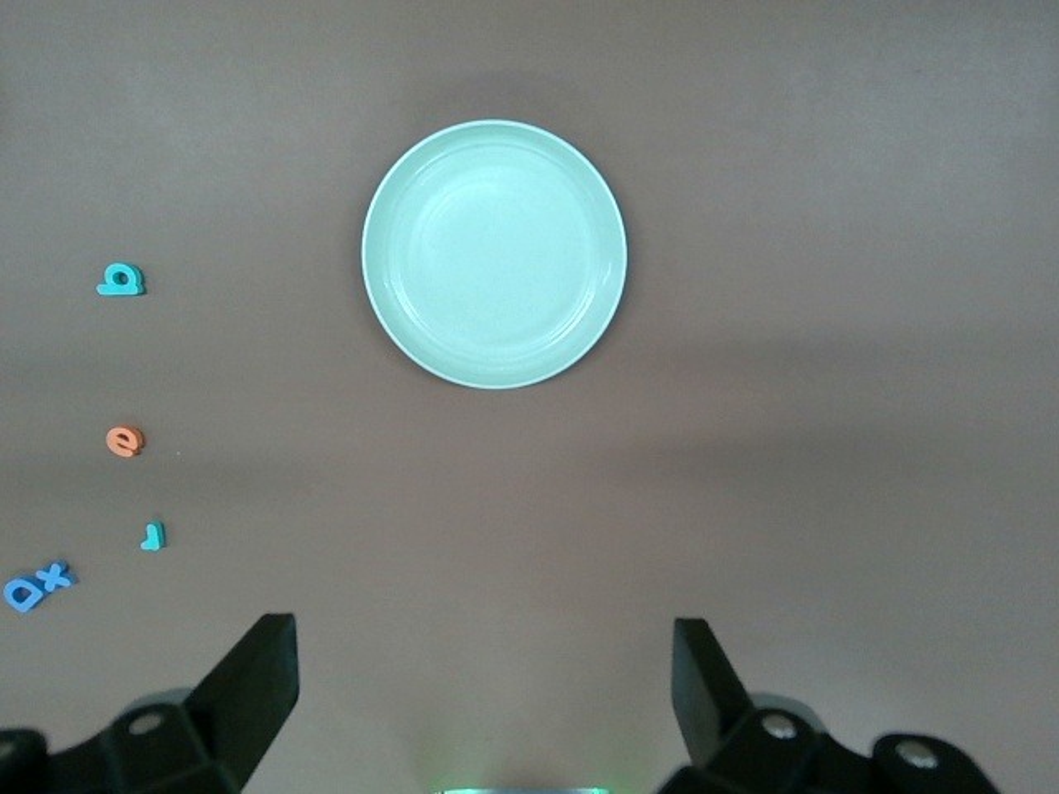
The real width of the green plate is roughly 20cm.
